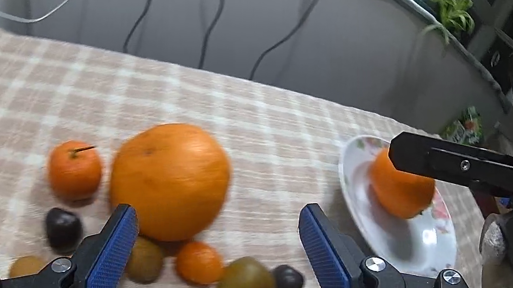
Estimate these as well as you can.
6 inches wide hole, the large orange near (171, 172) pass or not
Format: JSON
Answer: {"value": true}
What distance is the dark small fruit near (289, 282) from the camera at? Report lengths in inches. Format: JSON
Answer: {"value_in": 6.2}
